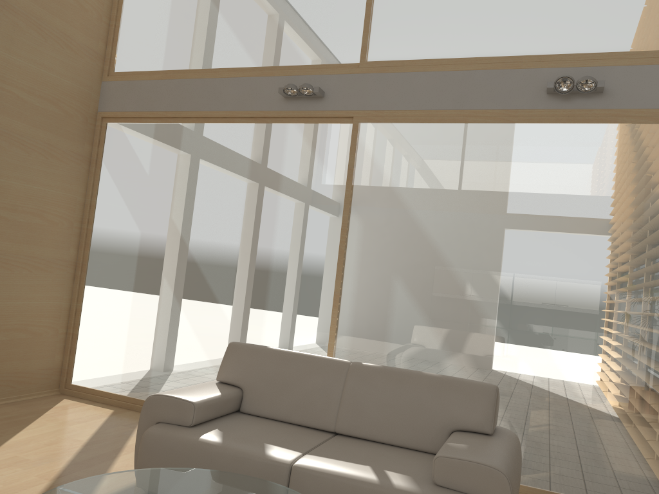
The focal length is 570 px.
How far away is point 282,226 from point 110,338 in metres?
1.98

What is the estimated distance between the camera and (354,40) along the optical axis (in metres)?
4.65

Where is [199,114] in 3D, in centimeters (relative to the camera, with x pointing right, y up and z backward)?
(-116, 118, -509)

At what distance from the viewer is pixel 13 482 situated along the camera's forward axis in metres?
3.22

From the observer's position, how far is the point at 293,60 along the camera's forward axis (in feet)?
15.9

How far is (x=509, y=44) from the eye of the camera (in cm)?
417

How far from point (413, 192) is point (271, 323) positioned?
1557 mm

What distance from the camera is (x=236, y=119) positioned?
4969mm

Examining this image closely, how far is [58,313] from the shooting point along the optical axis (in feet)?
17.3

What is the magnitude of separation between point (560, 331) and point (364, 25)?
278 centimetres

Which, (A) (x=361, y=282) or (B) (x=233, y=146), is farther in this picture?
(B) (x=233, y=146)

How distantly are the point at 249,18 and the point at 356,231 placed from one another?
219cm

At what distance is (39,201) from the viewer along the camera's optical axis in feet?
16.3

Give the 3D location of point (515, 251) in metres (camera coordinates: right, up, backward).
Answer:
(1.31, -0.03, -4.02)

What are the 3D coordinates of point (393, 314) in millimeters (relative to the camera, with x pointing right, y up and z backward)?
(481, -510, -4283)

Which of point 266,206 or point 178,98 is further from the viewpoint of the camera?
point 178,98

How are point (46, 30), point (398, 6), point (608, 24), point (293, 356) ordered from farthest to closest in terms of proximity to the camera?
point (46, 30) → point (398, 6) → point (608, 24) → point (293, 356)

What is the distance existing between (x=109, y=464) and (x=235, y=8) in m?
3.85

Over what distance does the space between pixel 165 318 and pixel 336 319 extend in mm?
1618

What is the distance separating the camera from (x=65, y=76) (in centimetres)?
512

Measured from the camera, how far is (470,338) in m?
4.07

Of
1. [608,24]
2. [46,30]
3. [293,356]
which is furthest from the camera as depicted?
[46,30]

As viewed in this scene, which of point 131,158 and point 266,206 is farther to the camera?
point 131,158
